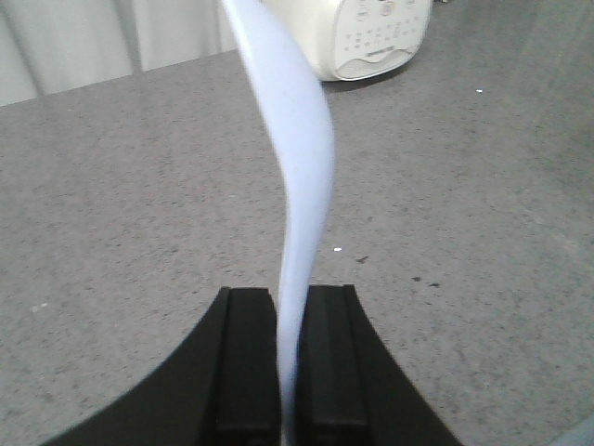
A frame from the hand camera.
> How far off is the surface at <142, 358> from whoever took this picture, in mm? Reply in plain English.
From where the picture was taken, the surface at <142, 358> is about 388 millimeters away.
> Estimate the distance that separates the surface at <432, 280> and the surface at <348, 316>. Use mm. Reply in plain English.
The segment joining the surface at <432, 280> and the surface at <348, 316> has a length of 369 millimeters.
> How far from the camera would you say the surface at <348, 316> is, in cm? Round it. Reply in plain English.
The distance from the camera to the surface at <348, 316> is 10 centimeters.
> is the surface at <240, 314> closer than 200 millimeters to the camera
yes
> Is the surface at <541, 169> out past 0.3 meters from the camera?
yes
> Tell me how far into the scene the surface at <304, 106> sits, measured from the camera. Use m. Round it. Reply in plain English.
The surface at <304, 106> sits 0.09 meters from the camera.
